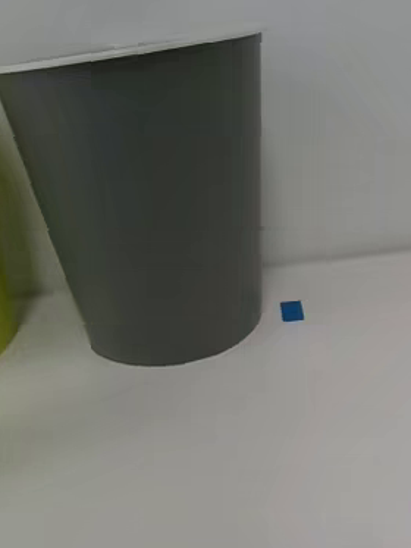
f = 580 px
**Question:** Given pixel (71, 407) and pixel (56, 85), return the one closer to the camera.
**Answer:** pixel (56, 85)

**Question:** From where the camera stands, is pixel (316, 526) or pixel (162, 159) closer?
**Answer:** pixel (316, 526)

**Question:** For the log: distance between pixel (41, 357) and pixel (162, 159)? No need to be exact.
**Answer:** 22 cm

**Question:** How far back from the lens is pixel (328, 544)? No need to be exact.
**Answer:** 28 cm

**Question:** Please tell me the depth of pixel (41, 357) as seen from the camera. No need to be exact.
**Answer:** 49 cm

